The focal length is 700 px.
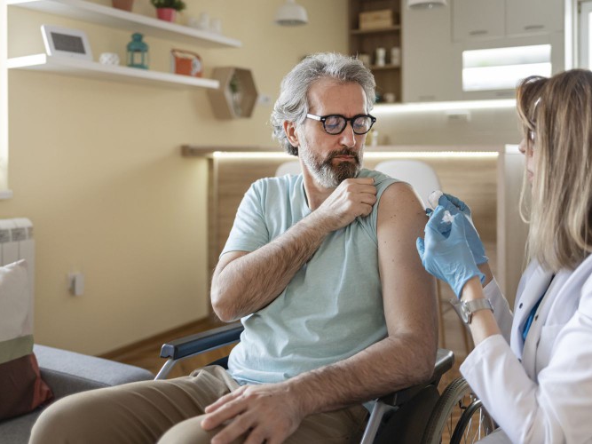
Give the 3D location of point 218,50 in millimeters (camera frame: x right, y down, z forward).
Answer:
(-499, -1110, 4541)

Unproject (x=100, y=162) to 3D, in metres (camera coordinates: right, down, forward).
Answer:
(-1.02, -0.31, 3.69)

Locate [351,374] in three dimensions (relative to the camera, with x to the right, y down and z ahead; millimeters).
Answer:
(111, 302, 1390)

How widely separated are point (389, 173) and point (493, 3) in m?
2.90

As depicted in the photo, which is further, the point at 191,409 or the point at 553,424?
the point at 191,409

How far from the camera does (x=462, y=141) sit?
602cm

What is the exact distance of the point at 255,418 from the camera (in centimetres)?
126

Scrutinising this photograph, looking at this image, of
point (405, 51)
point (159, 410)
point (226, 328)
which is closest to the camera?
point (159, 410)

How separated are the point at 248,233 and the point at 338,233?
0.82 feet

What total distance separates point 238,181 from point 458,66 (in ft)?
8.06

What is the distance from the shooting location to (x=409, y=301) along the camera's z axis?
4.82 feet

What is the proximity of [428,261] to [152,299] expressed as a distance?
3030 millimetres

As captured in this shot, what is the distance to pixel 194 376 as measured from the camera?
1.60 meters

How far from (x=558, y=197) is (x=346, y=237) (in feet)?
1.79

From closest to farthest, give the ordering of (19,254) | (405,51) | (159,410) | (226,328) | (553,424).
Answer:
(553,424) < (159,410) < (226,328) < (19,254) < (405,51)

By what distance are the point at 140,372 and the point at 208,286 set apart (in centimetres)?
270

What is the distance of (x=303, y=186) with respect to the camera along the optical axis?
180cm

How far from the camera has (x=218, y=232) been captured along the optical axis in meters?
4.48

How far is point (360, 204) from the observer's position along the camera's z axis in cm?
157

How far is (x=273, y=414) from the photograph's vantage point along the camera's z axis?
127cm

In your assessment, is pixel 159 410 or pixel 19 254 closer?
pixel 159 410

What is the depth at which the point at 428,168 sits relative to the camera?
3.34m

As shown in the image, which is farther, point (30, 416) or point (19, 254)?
point (19, 254)
